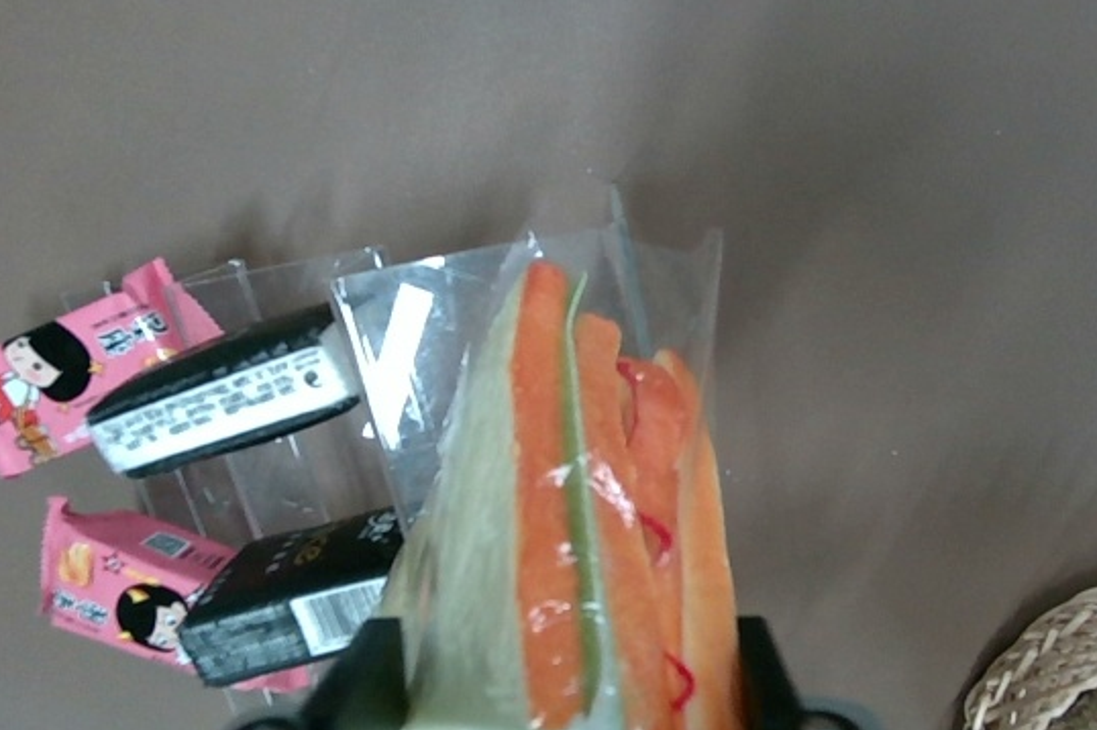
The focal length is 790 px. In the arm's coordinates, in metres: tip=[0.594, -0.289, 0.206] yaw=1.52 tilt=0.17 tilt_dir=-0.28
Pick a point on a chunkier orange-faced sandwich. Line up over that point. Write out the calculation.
Chunkier orange-faced sandwich: at (563, 590)
Where the gripper would land: (571, 642)
Gap right in the image ≈ 0.001 m
Gap up in the image ≈ 0.022 m
Image right, in the arm's axes = (cos(yaw), sin(yaw)) = (cos(1.52), sin(1.52)) = (0.051, 0.999)
Image up, in the arm's axes = (-sin(yaw), cos(yaw)) = (-0.999, 0.051)
Move = gap right * image right + gap up * image up = 0.001 * (0.051, 0.999) + 0.022 * (-0.999, 0.051) = (-0.022, 0.002) m
New position = tip + move = (0.594, -0.289) + (-0.022, 0.002) = (0.572, -0.287) m
Length of the move = sqrt((-0.022)^2 + 0.002^2) = 0.022 m
Lined up already (within 0.02 m)? 0.022 >= 0.02, so no
